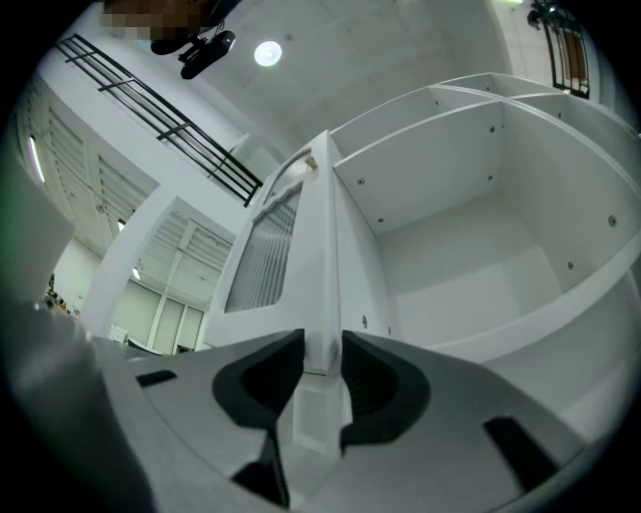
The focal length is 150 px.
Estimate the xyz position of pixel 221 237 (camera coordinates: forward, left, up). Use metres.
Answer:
(1.652, 1.249, 0.216)

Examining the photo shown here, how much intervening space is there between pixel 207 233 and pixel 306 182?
2.38m

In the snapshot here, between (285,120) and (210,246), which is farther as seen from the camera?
(285,120)

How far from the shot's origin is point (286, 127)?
3.12m

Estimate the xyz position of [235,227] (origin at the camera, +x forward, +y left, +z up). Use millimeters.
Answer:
(1661, 1055, 333)

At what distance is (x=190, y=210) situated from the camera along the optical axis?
129.0 cm

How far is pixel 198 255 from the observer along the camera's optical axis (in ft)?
7.46

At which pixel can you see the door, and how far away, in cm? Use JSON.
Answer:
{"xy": [324, 249], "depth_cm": 15.1}

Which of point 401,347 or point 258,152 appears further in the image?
point 258,152

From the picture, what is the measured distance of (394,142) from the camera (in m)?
0.23

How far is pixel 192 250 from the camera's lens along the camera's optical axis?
7.065ft

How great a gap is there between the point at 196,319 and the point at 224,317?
24.343ft

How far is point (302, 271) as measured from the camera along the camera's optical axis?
5.98 inches

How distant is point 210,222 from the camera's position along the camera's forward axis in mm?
1452

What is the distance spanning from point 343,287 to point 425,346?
0.26 m

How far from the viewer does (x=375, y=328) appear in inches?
7.62

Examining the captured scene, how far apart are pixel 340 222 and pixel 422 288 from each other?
10.10 inches

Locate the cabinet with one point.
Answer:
(472, 231)

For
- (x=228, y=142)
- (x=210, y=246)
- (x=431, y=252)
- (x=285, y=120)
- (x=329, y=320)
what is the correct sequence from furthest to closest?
(x=285, y=120) → (x=228, y=142) → (x=210, y=246) → (x=431, y=252) → (x=329, y=320)
